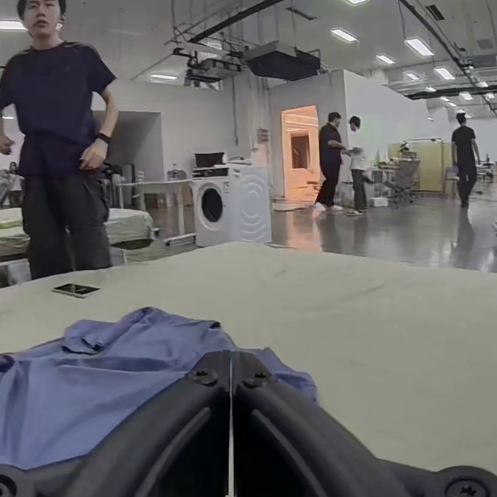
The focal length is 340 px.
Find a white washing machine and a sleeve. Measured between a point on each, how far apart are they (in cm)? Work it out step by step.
White washing machine: pixel (233, 206), depth ≈ 320.1 cm
Sleeve: pixel (98, 72), depth ≈ 129.8 cm
Difference across the image ≈ 78.8 cm
Depth difference = 320.1 − 129.8 = 190.3 cm
Straight-line distance = √(difference across the image² + depth difference²) = √(78.8² + 190.3²) = 206.0 cm
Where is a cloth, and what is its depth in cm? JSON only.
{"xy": [50, 85], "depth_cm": 119.1}
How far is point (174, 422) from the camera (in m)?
0.071
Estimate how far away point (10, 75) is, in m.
1.166
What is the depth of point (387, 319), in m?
0.648
